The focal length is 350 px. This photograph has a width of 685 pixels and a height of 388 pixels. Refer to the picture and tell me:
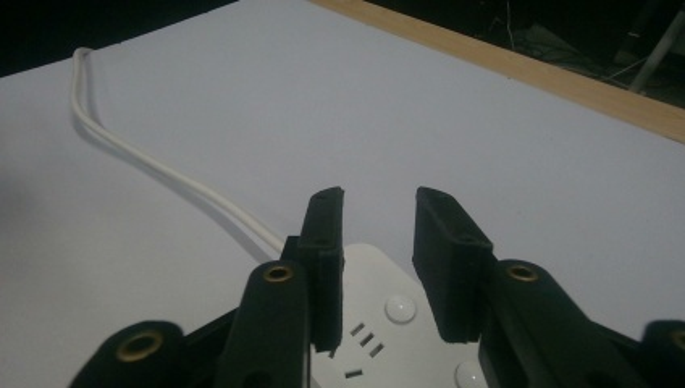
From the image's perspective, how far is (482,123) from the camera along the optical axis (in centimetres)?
31.4

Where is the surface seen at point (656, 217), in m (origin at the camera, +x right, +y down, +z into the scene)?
(0.217, 0.016, 0.240)

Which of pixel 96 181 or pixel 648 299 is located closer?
pixel 648 299

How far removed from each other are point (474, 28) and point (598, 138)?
1.835 metres

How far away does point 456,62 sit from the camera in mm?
387

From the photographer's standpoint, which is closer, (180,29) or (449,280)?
(449,280)

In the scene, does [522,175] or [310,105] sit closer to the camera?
[522,175]

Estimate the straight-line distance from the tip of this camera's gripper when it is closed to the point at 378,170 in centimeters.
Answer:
16.6

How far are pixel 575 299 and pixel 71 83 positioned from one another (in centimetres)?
46.4

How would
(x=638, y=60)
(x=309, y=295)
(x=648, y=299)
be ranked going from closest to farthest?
(x=309, y=295)
(x=648, y=299)
(x=638, y=60)

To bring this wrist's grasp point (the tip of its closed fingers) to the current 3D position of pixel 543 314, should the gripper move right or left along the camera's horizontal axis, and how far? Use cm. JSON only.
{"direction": "right", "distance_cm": 2.5}

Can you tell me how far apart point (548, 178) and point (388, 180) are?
0.122 m

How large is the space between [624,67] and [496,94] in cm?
174.4

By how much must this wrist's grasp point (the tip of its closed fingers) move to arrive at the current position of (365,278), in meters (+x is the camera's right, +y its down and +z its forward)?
(0.003, 0.037, 0.066)

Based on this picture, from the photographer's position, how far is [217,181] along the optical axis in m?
0.271

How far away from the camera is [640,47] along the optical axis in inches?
59.39

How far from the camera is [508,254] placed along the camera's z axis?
223mm

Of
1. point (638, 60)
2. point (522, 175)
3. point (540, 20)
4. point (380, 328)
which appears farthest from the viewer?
point (540, 20)

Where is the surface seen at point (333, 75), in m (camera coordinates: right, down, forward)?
(-0.009, -0.126, 0.373)

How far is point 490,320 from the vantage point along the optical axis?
0.069 metres

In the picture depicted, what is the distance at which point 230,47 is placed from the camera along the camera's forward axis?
1.383 ft

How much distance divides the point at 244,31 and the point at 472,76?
28.8 cm

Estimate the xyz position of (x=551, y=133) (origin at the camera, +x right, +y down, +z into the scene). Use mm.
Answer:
(182, -52, 303)

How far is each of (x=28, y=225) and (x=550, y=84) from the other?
0.464 metres

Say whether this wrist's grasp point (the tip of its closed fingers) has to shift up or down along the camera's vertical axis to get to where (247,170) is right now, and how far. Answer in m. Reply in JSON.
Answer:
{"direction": "up", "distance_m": 0.025}

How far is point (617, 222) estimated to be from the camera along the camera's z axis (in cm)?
23.8

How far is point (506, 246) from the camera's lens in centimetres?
22.7
